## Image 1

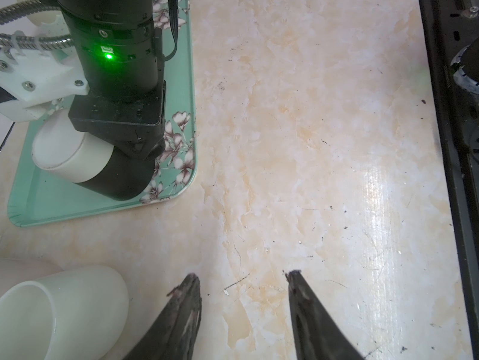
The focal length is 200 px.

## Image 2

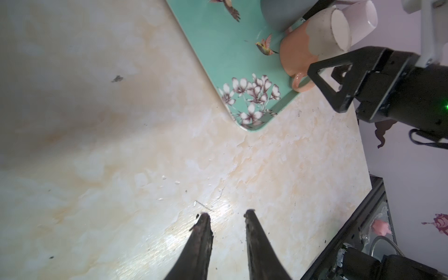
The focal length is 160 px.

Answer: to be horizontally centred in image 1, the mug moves right.
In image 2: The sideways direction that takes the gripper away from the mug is left.
